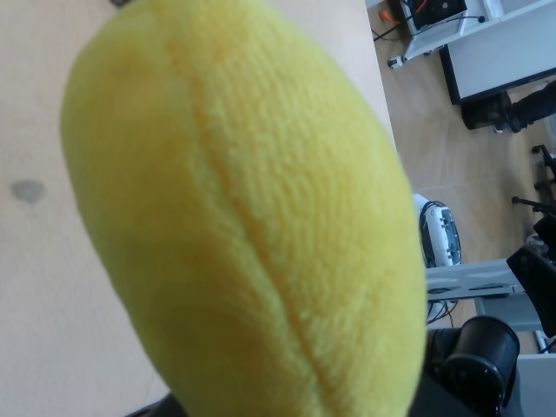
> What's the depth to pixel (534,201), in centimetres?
Approx. 466.3 cm.
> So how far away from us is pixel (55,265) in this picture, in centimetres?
Approx. 40.0 cm.
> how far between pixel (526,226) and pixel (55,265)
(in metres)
Approx. 4.502 m.
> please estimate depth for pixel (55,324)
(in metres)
Approx. 0.392 m.
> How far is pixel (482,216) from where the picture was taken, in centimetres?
Approx. 353.0 cm.
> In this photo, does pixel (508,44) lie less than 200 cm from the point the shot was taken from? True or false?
False.
